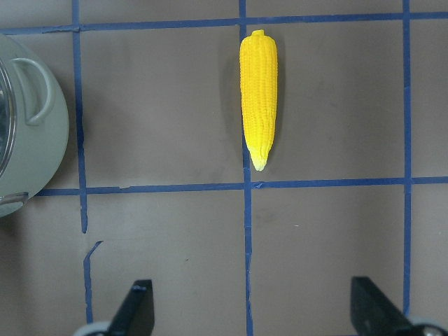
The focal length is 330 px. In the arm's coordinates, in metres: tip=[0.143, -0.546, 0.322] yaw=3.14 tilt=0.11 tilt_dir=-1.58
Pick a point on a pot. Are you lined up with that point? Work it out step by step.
Pot: pixel (33, 106)
Going straight down, the gripper lands at: (235, 210)
Error right in the image ~ -0.227 m
Error up in the image ~ 0.137 m
Image right, in the arm's axes = (cos(yaw), sin(yaw)) = (cos(3.14), sin(3.14)) = (-1.000, 0.002)
Image up, in the arm's axes = (-sin(yaw), cos(yaw)) = (-0.002, -1.000)
Move = error right * image right + error up * image up = -0.227 * (-1.000, 0.002) + 0.137 * (-0.002, -1.000) = (0.227, -0.137) m
New position = tip + move = (0.143, -0.546) + (0.227, -0.137) = (0.370, -0.683) m
Distance to move = sqrt(0.227**2 + (-0.137)**2) = 0.265 m
Lined up (within 0.02 m)? 0.265 >= 0.02, so no
